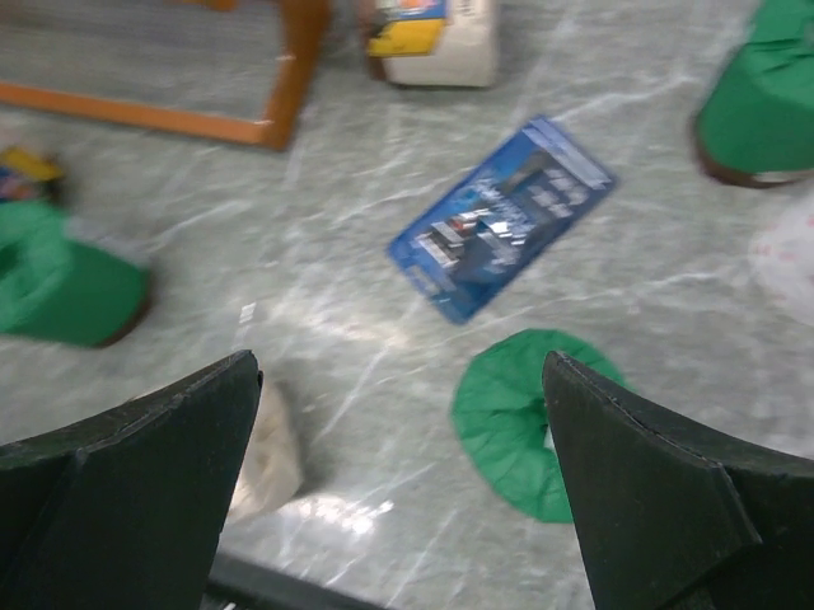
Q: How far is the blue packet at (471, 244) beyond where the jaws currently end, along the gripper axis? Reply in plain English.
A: That'd be 0.24 m.
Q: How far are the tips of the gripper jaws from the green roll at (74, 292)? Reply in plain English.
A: Distance is 0.37 m.
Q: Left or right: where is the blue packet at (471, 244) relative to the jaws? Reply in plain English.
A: Right!
